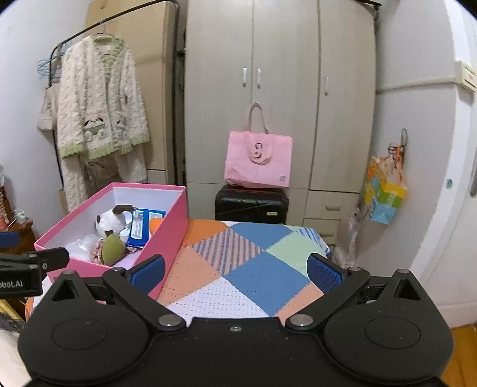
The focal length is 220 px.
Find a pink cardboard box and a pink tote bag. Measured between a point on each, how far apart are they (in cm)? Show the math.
Pink cardboard box: pixel (77, 225), depth ≈ 36.2 cm
Pink tote bag: pixel (259, 159), depth ≈ 104.3 cm
Difference across the image ≈ 50.8 cm
Depth difference = 104.3 − 36.2 = 68.1 cm
Total distance = √(difference across the image² + depth difference²) = √(50.8² + 68.1²) = 85.0 cm
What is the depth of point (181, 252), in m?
0.447
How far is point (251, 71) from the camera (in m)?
0.966
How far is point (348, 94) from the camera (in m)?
0.965
